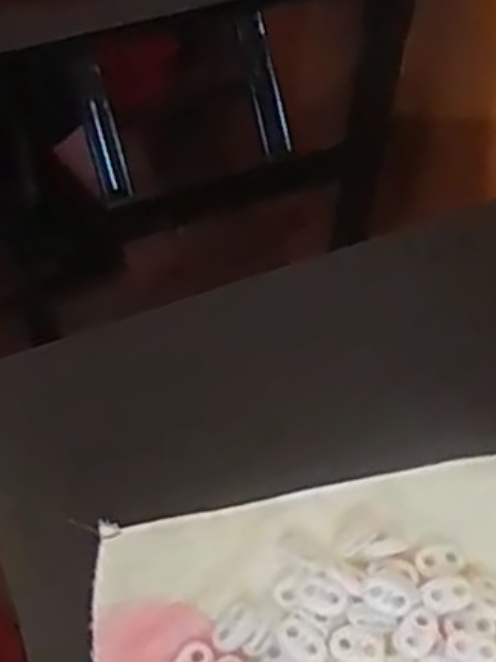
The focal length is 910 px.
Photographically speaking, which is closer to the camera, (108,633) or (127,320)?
(108,633)

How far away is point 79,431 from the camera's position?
4.615 ft

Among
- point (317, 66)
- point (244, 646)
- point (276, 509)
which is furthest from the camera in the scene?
point (317, 66)

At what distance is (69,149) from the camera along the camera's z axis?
110.7 centimetres

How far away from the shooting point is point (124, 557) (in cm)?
40.9

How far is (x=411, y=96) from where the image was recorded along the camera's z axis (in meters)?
0.891

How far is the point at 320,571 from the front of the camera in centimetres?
39.9

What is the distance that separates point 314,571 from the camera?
400 millimetres

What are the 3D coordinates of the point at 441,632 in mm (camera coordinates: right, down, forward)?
(82, 127, 387)

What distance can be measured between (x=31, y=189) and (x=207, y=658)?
881mm

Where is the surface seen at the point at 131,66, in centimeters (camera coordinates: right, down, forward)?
(-13.1, -29.8, 101.6)

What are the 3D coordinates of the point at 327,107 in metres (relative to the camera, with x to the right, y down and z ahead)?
(0.080, -0.224, 0.902)

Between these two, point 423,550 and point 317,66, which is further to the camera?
point 317,66

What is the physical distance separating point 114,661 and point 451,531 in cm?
15.9

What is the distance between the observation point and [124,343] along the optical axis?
1357 mm

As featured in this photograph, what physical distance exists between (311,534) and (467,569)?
0.235 ft

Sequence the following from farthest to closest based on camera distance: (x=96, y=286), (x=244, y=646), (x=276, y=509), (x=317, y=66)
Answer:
(x=96, y=286) > (x=317, y=66) > (x=276, y=509) > (x=244, y=646)

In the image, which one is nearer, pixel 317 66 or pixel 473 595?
pixel 473 595

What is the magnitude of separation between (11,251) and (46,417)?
0.276 metres

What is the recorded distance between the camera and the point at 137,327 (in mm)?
1346

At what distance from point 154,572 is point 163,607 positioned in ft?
0.052

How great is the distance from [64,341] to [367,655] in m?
1.016

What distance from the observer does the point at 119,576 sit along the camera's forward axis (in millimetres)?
404
